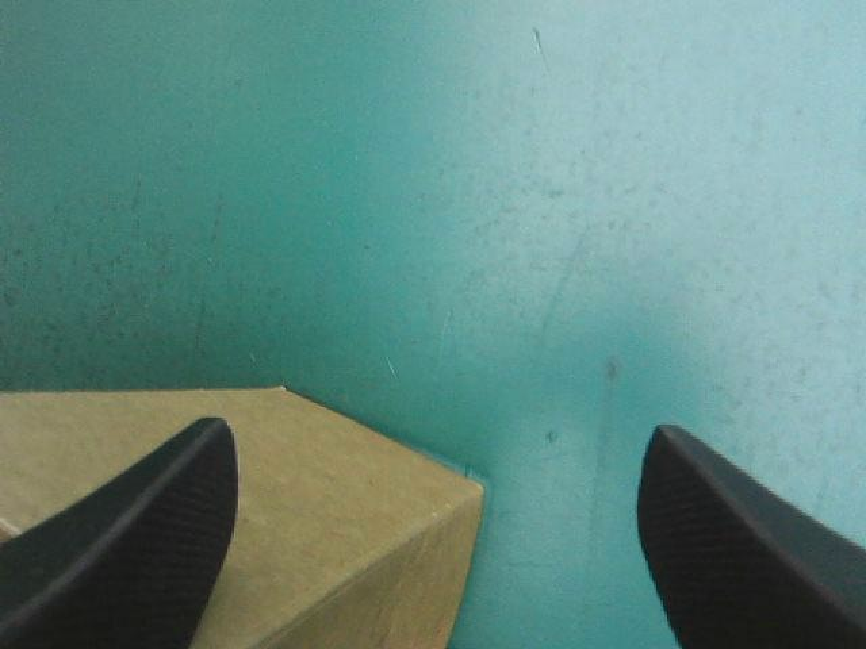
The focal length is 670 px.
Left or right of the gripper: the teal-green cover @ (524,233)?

right

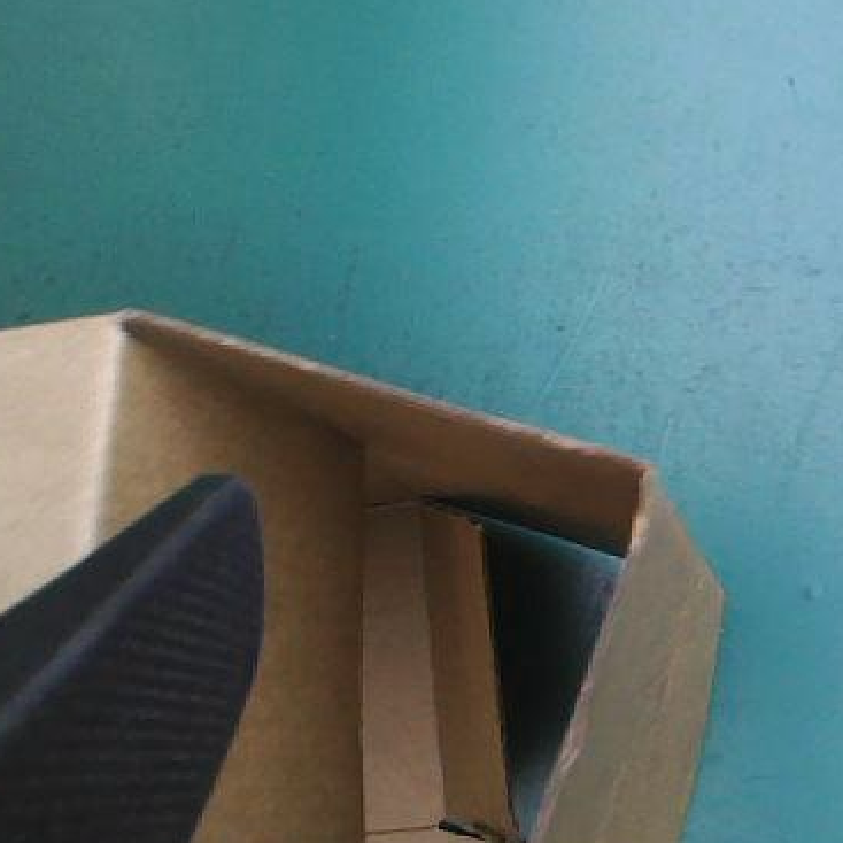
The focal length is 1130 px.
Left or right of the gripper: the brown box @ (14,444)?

left

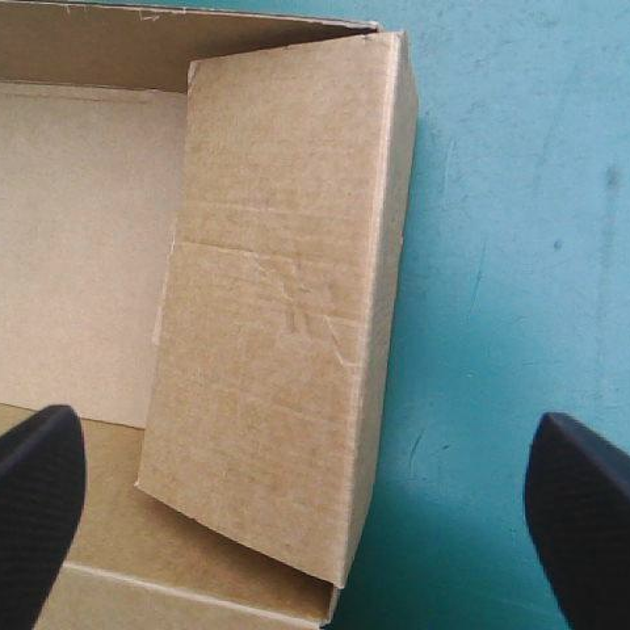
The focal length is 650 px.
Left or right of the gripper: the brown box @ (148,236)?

left

